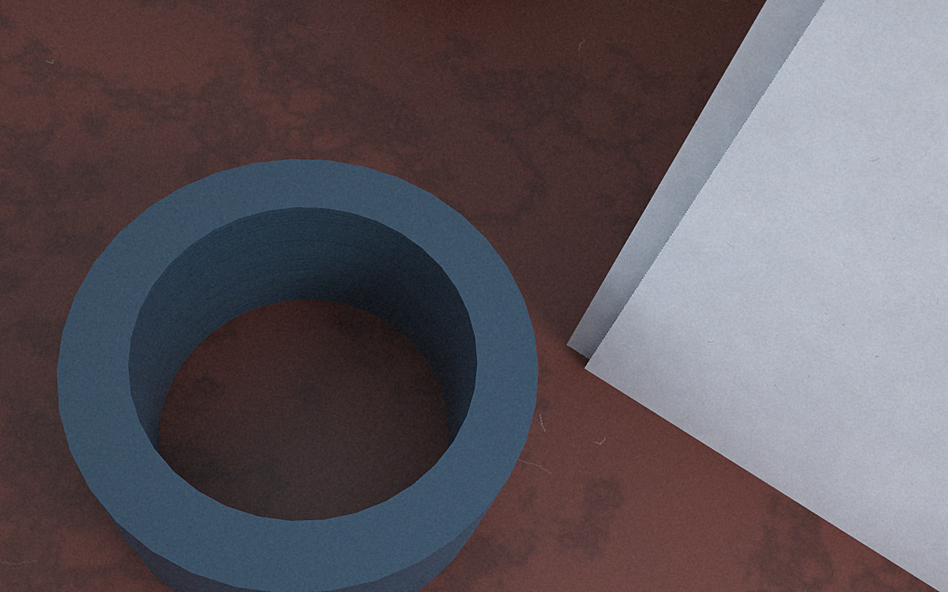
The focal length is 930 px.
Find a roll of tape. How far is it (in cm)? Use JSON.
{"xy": [260, 262], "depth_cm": 24.1}
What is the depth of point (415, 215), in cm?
22.7
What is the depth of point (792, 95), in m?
0.161
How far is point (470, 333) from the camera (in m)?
0.218
